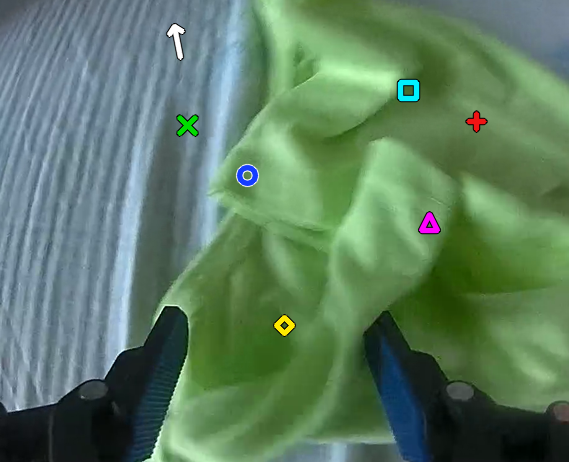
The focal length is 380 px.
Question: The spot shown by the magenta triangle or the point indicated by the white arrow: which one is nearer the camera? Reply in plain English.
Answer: Weighing the spot shown by the magenta triangle against the point indicated by the white arrow for camera distance, the nearer is the spot shown by the magenta triangle.

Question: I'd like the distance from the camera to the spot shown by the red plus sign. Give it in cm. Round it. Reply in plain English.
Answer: From where the picture was taken, the spot shown by the red plus sign is about 15 centimeters away.

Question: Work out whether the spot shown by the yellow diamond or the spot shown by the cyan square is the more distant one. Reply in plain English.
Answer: In this photo, of the spot shown by the yellow diamond and the spot shown by the cyan square, the more distant one is the spot shown by the cyan square.

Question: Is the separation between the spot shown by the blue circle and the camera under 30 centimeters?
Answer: yep

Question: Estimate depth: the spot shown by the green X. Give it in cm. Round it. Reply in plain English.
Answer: The picture puts the spot shown by the green X at a depth of 16 centimeters.

